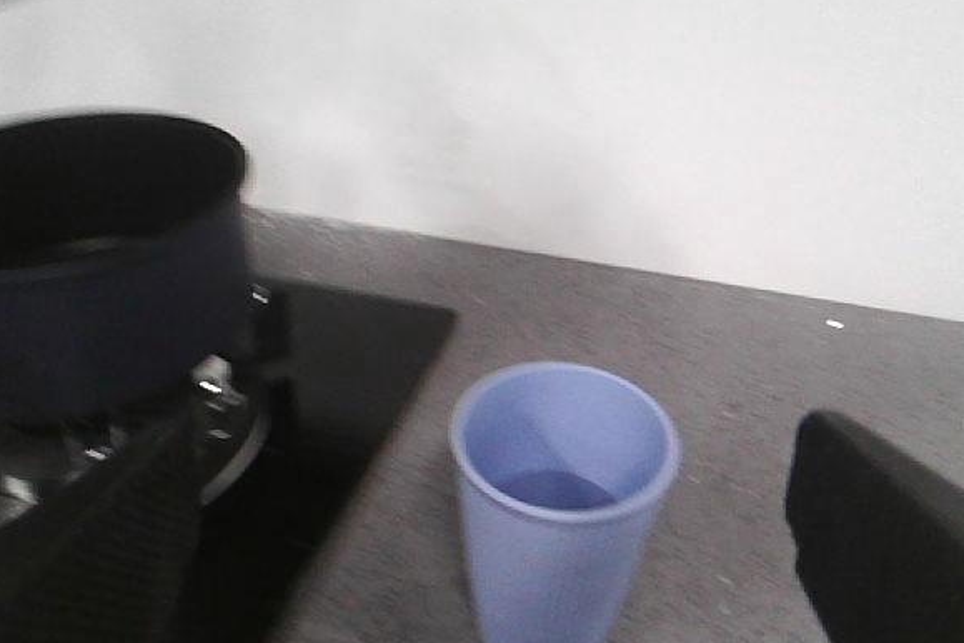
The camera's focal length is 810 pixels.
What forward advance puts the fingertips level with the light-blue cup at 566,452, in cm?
19.5 cm

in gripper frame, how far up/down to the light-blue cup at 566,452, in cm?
Down 13.0 cm

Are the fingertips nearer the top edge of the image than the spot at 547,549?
Yes

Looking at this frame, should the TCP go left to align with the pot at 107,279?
Yes

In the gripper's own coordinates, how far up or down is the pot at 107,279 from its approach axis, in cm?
Down 4.3 cm

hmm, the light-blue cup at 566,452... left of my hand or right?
Right

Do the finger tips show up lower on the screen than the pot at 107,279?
Yes

